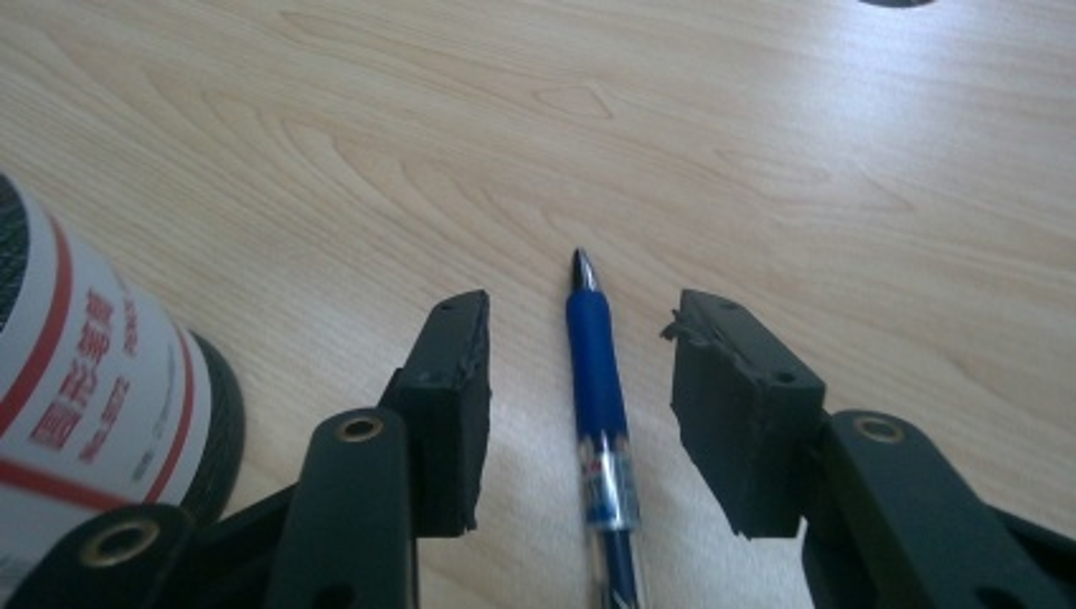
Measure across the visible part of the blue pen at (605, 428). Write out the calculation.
Actual span ≈ 1.1 cm
Edges: (578, 432), (626, 426)
Span in pixels = sqrt((626 - 578)^2 + (432 - 426)^2) = 48 px
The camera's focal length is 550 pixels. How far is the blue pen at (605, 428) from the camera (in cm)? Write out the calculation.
Distance = focal length * actual span / span in pixels = 550 * 1.1 / 48 = 12.6 cm
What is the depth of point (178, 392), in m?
0.116
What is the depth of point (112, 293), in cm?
10.4
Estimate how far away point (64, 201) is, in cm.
18.4
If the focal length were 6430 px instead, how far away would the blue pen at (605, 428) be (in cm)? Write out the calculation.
Distance = focal length * actual span / span in pixels = 6430 * 1.1 / 48 = 147.4 cm
